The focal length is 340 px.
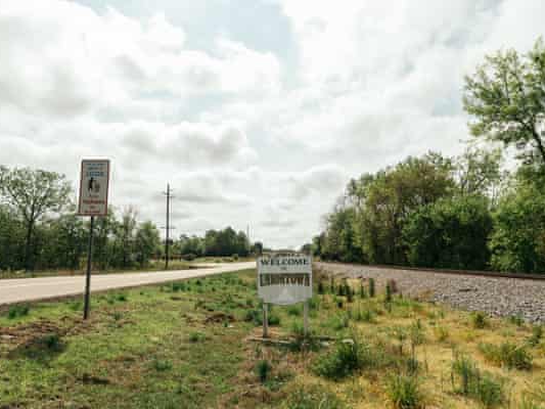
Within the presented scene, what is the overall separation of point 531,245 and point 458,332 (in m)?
19.6

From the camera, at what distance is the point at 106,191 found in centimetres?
829

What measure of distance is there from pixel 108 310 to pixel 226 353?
4.17m

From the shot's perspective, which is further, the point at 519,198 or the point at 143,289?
the point at 519,198

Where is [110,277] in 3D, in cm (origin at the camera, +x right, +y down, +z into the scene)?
(-1094, 497, 2314)

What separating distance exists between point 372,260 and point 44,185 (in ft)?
148

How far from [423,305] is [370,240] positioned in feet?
119

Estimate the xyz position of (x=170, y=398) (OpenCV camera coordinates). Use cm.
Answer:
(-130, 248, 433)

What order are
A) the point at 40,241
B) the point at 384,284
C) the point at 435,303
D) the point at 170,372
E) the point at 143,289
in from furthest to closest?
1. the point at 40,241
2. the point at 384,284
3. the point at 143,289
4. the point at 435,303
5. the point at 170,372

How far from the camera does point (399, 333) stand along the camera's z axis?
7258mm

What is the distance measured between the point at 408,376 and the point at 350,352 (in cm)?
91

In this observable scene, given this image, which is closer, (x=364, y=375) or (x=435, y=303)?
(x=364, y=375)

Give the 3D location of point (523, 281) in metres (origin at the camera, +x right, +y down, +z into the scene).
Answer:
(9.92, 3.06, 12.95)

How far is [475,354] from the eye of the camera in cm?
602

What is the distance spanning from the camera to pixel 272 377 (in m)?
5.06

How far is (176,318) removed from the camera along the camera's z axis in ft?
29.5

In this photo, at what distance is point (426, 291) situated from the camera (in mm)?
14093

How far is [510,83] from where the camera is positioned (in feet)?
77.1

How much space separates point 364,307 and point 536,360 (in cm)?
584

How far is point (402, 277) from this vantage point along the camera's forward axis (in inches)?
783

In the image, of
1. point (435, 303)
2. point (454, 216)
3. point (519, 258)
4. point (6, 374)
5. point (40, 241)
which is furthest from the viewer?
point (40, 241)

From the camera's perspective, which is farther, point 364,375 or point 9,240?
point 9,240

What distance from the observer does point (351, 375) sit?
16.4ft
